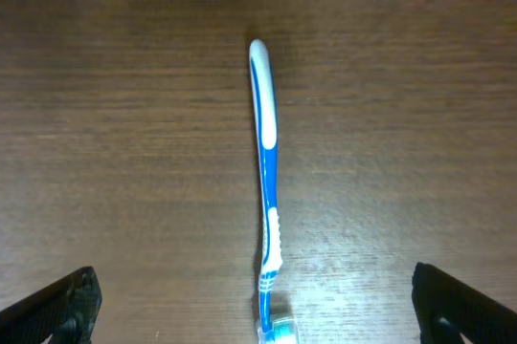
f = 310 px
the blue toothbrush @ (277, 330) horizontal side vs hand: right
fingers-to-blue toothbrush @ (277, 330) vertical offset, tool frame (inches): 3.5 down
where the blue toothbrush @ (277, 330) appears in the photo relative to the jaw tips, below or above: below
